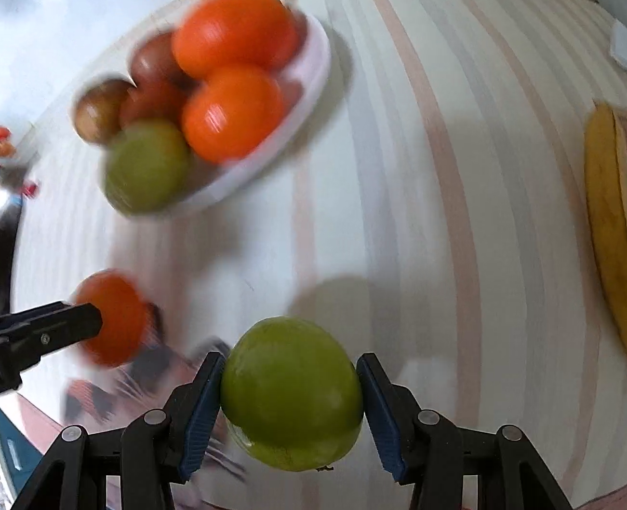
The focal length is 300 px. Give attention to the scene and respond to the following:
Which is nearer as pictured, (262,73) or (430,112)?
(262,73)

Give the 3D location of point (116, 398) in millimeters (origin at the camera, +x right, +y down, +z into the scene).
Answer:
(-168, 120, 192)

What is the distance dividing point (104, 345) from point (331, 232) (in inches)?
5.58

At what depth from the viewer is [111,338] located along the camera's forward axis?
0.426 ft

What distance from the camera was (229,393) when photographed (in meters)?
0.091

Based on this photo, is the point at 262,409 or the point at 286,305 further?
the point at 286,305

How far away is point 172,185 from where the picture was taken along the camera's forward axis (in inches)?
5.51

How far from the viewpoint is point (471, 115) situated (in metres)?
0.151

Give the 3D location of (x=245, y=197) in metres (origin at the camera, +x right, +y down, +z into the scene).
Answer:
(-0.043, -0.037, 0.185)

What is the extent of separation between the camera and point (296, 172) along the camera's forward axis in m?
0.177

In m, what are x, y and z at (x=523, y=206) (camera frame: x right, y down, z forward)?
(0.116, -0.030, 0.133)

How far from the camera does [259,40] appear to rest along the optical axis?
0.140 m

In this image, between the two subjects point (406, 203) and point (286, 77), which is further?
point (286, 77)

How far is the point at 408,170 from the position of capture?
0.514ft

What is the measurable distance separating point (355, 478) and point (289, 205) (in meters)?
0.163

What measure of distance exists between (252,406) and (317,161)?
0.140 metres

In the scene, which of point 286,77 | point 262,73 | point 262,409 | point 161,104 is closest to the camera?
point 262,409

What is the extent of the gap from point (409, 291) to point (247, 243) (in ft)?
0.322

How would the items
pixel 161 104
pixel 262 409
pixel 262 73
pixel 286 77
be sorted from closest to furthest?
1. pixel 262 409
2. pixel 262 73
3. pixel 161 104
4. pixel 286 77

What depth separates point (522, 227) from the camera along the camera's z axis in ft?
0.432

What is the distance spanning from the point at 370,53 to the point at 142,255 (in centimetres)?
23.2

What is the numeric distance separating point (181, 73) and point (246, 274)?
0.537ft

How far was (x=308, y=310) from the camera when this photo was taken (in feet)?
0.520
